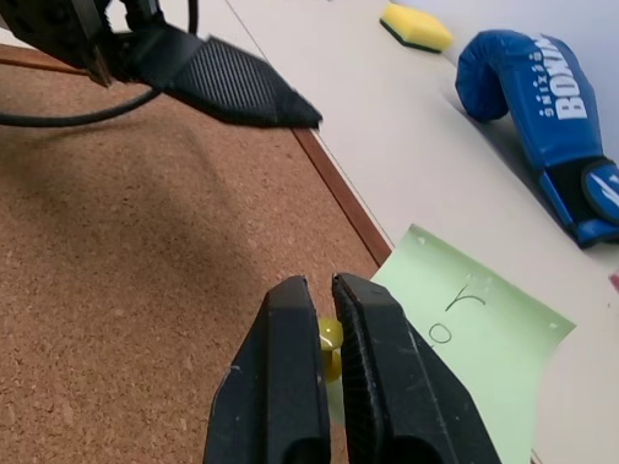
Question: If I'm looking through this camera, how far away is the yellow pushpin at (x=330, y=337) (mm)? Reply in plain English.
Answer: The distance from the camera to the yellow pushpin at (x=330, y=337) is 83 millimeters.

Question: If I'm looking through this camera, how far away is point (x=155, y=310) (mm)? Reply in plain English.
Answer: The distance from the camera to point (x=155, y=310) is 203 millimeters.

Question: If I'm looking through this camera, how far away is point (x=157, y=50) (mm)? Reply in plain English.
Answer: The distance from the camera to point (x=157, y=50) is 162 millimeters.

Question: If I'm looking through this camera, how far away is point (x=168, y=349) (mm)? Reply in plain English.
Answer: The distance from the camera to point (x=168, y=349) is 194 millimeters.

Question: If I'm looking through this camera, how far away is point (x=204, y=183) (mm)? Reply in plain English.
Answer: The distance from the camera to point (x=204, y=183) is 275 millimeters.

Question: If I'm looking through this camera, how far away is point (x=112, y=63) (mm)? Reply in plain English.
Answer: The distance from the camera to point (x=112, y=63) is 166 millimeters.

